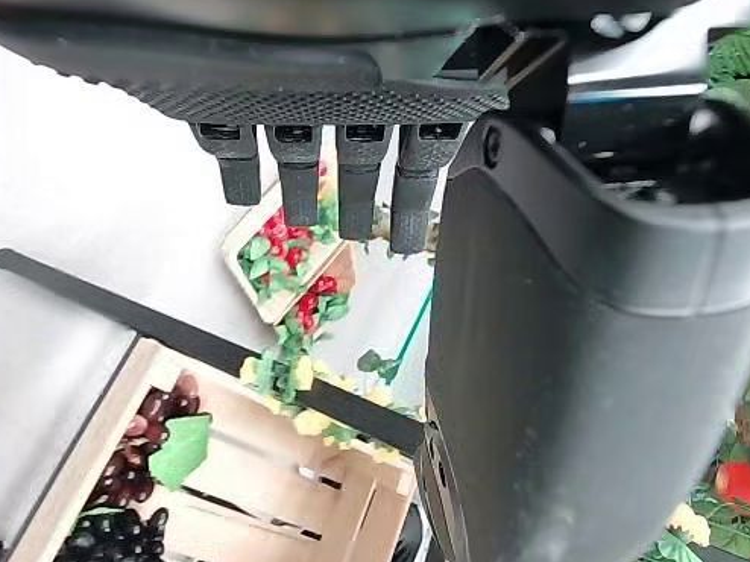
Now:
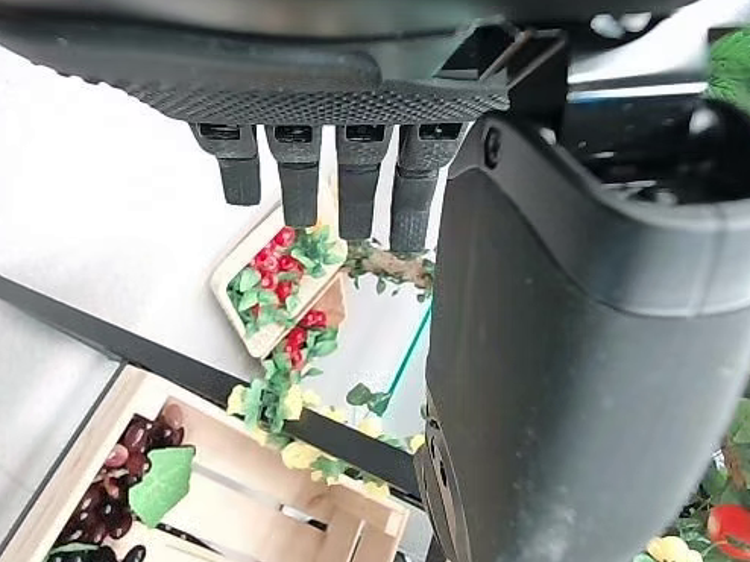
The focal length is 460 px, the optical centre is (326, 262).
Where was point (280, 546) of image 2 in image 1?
[296, 503]
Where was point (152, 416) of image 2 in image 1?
[168, 388]
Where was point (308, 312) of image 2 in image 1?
[319, 277]
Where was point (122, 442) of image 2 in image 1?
[140, 413]
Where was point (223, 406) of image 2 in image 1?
[237, 376]
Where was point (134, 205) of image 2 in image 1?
[141, 176]
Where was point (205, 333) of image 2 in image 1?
[217, 299]
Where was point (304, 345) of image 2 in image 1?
[316, 310]
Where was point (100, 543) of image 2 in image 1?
[126, 506]
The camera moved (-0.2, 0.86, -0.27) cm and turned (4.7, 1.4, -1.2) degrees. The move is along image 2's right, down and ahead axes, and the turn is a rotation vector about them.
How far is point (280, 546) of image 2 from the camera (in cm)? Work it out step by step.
In image 1: (296, 503)
Lens distortion: small
Without the rotation = (296, 503) rotated by (-4.7, -1.4, 1.2) degrees = (277, 553)
Shift in y = 553 − 546 = 7 px, too small to triangulate
Estimated depth ≈ 53.0 cm
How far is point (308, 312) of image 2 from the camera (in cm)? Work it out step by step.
In image 1: (319, 277)
Lens distortion: small
Without the rotation = (319, 277) rotated by (-4.7, -1.4, 1.2) degrees = (307, 315)
Shift in y = 315 − 312 = 3 px, too small to triangulate
Estimated depth ≈ 122.4 cm
